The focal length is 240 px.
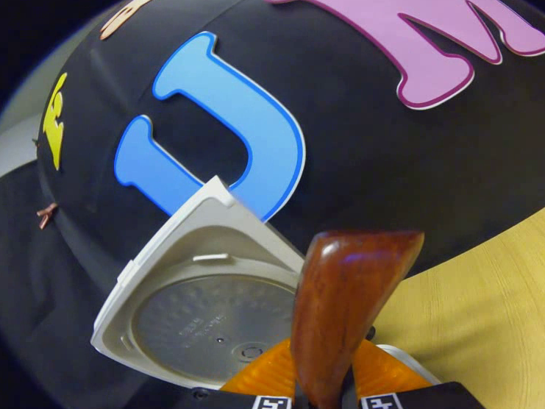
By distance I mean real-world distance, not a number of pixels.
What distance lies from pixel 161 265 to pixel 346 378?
13.4cm

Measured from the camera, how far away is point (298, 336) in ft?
0.220

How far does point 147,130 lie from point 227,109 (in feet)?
0.468

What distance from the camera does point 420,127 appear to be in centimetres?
23.4

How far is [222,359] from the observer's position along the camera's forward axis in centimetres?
18.2

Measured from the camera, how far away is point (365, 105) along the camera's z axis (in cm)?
23.8

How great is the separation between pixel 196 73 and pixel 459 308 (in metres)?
0.589

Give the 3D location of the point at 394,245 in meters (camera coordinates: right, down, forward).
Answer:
(0.033, 0.012, 0.057)

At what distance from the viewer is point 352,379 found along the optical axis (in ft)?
0.225

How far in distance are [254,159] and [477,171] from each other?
323mm

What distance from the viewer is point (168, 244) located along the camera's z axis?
13.8 cm

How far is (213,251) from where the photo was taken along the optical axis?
0.151 m

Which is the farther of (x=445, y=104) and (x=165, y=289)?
(x=445, y=104)

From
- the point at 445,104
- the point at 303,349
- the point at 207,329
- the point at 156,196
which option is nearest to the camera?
the point at 303,349

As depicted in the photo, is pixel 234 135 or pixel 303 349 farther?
pixel 234 135

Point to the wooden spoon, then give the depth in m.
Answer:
(343, 305), 0.057 m

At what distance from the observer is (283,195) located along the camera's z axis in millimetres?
327

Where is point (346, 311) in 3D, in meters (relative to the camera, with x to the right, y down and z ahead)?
(0.020, 0.034, 0.057)
